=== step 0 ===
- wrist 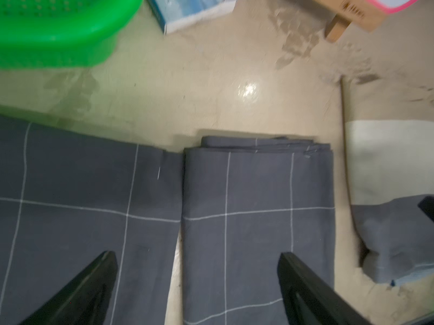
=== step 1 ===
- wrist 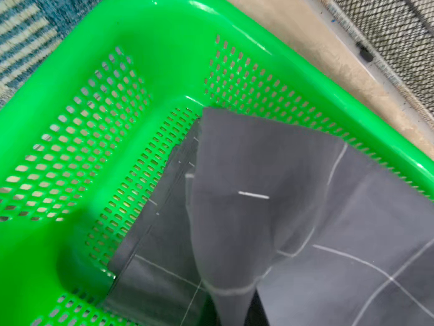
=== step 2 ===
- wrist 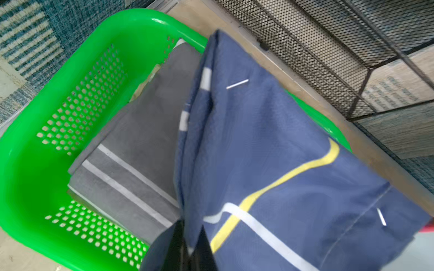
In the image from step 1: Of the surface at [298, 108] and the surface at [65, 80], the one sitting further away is the surface at [298, 108].
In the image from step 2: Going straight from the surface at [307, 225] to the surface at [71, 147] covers twenty-six centimetres.
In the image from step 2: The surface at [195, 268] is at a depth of seven centimetres.
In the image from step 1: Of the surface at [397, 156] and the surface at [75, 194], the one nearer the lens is the surface at [397, 156].
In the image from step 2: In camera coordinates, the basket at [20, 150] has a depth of fourteen centimetres.
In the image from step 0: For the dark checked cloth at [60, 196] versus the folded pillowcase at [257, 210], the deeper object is the folded pillowcase.
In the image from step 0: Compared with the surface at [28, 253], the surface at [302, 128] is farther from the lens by twelve centimetres.
